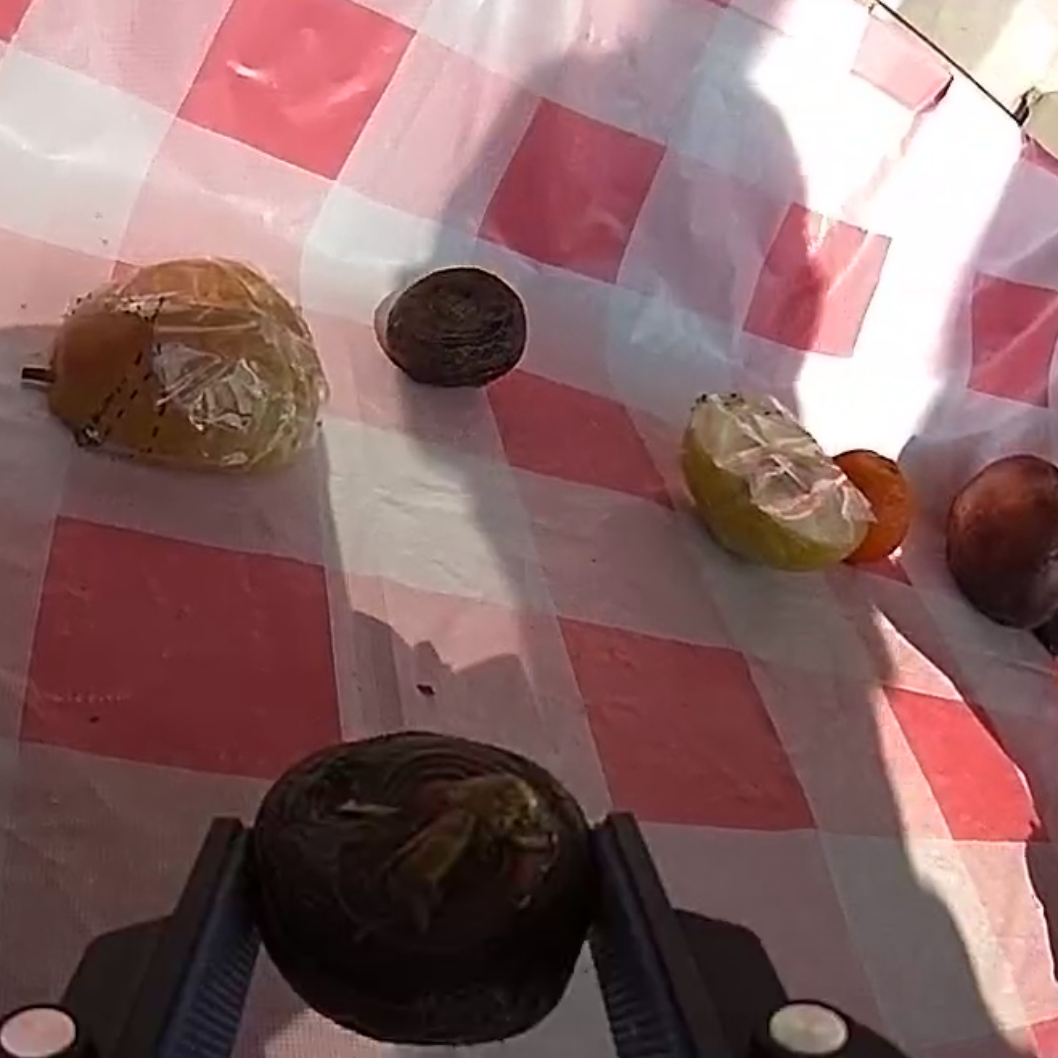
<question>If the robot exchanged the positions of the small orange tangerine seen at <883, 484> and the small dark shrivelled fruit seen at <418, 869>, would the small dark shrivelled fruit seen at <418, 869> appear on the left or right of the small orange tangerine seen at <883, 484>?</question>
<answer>Right.</answer>
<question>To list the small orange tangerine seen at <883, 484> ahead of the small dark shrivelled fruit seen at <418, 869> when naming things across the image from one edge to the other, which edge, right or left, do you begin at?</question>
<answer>Right.</answer>
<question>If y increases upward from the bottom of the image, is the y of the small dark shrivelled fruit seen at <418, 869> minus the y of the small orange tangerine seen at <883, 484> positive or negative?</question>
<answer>Negative.</answer>
